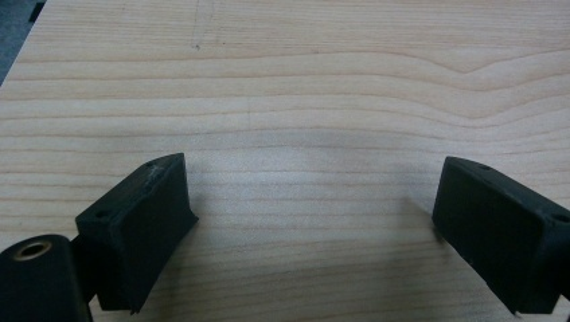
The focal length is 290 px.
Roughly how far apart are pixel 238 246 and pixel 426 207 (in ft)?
0.214

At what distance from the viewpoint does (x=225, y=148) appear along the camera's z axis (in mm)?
110

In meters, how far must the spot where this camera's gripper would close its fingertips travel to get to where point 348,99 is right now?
0.036

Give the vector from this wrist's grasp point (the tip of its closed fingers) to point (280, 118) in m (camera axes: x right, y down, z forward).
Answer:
(-0.012, -0.023, 0.003)

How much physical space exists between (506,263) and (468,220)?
0.012 meters

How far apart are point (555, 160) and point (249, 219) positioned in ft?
0.381

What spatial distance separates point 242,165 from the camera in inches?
4.19

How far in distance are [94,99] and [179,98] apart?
0.035 m

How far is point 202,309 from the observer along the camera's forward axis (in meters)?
0.086

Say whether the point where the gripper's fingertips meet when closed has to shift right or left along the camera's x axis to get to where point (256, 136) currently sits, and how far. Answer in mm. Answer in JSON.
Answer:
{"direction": "left", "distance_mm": 21}

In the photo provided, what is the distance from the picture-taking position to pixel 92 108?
0.117 m

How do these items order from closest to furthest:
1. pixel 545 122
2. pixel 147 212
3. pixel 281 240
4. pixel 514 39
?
pixel 147 212
pixel 281 240
pixel 545 122
pixel 514 39

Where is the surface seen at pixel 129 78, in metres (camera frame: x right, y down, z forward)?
(-0.066, -0.035, 0.124)

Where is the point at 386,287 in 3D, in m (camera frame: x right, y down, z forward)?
(0.032, 0.039, 0.089)

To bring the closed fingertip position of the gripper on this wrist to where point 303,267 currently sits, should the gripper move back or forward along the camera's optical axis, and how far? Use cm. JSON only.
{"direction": "back", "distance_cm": 2.1}

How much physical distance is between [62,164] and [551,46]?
21.5 cm

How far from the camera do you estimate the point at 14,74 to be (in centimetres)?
12.5

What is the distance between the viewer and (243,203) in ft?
0.329

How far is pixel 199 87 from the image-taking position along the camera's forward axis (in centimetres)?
12.2

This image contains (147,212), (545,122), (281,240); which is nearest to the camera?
(147,212)

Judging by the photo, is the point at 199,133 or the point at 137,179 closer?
the point at 137,179

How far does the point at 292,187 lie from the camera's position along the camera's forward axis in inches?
4.06

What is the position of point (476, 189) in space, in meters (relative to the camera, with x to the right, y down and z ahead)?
(0.046, 0.007, 0.068)

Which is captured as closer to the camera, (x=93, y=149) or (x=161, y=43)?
(x=93, y=149)

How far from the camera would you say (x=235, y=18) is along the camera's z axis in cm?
14.1
